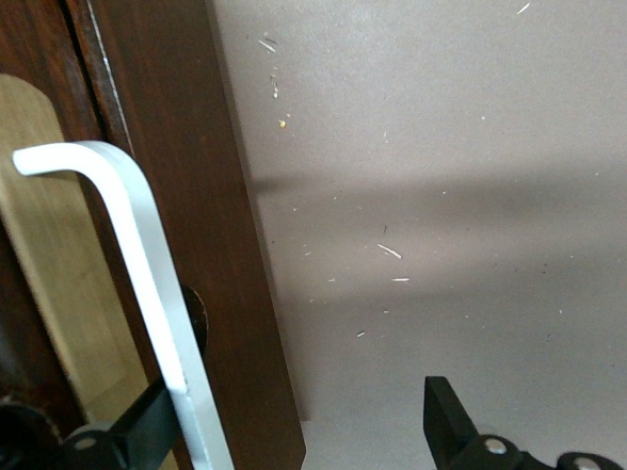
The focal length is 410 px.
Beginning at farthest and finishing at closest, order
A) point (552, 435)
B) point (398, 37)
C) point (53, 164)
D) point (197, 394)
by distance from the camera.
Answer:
point (552, 435) > point (398, 37) > point (197, 394) > point (53, 164)

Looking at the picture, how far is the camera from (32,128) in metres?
0.12

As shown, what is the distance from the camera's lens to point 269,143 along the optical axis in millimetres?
262

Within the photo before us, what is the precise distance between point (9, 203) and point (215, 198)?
11.1 cm

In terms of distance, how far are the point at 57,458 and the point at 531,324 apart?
0.840 ft

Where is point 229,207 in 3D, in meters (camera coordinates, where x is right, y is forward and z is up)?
(-0.047, 0.234, 0.015)

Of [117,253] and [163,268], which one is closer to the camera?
[163,268]

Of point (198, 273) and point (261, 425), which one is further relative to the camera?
point (261, 425)

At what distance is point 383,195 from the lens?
256 mm

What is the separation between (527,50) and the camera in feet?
0.71

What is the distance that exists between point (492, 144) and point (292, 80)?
122 millimetres

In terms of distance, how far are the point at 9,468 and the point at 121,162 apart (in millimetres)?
81

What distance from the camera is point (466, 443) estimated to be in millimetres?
109

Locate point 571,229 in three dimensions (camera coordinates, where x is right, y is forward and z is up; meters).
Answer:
(0.150, 0.238, 0.003)

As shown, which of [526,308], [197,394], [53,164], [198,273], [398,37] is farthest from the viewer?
[526,308]

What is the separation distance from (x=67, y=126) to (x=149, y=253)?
5.7cm

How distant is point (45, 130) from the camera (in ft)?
0.42

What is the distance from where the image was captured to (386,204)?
257 millimetres

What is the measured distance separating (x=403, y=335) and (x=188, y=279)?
0.522 ft

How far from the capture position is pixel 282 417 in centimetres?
27.2

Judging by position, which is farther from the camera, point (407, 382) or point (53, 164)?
point (407, 382)

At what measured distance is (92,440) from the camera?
10.7cm

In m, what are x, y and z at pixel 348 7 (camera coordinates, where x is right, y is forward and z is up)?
(0.019, 0.230, 0.126)
